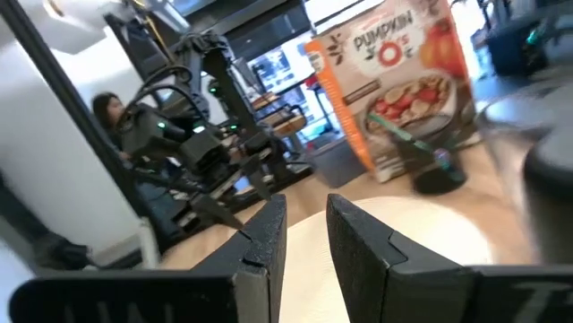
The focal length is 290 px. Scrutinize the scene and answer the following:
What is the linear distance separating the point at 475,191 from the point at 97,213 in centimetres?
420.7

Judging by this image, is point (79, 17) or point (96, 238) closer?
point (79, 17)

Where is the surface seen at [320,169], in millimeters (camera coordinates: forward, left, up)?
(728, -80, -18)

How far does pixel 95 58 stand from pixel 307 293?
165.55 inches

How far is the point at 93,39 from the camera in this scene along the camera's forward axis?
356.3 centimetres

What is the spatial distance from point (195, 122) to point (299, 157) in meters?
0.407

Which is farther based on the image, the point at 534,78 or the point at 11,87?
the point at 11,87

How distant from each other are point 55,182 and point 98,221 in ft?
2.197

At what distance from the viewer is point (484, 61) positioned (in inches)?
132.40

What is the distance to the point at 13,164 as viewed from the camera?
340.6 cm

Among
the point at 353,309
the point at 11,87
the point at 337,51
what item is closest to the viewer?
the point at 353,309

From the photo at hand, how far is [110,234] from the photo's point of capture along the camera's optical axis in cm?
368.6

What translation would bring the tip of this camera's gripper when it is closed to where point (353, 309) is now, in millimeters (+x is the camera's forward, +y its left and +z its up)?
(-26, -8, -24)

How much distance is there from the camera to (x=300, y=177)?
0.776 metres

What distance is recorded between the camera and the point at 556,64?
268.7 cm

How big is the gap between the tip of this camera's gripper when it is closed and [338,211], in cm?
1.6

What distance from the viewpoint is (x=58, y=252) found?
76.7 centimetres

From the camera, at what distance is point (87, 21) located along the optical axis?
3318 millimetres

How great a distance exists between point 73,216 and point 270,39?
360.9cm

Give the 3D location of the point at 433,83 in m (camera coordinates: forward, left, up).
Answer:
(0.489, -0.247, 0.131)

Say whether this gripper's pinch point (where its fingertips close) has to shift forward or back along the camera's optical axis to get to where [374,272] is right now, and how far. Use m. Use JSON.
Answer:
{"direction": "back", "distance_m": 0.041}

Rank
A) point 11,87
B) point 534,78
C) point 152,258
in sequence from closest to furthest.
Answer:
point 152,258, point 534,78, point 11,87

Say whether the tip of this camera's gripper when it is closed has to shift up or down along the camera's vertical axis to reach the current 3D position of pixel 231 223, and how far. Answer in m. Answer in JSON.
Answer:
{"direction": "down", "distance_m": 0.064}

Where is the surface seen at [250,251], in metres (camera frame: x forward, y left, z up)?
(0.065, 0.008, -0.020)

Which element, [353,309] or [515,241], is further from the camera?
[515,241]

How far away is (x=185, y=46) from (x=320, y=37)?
269mm

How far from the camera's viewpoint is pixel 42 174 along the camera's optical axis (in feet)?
11.301
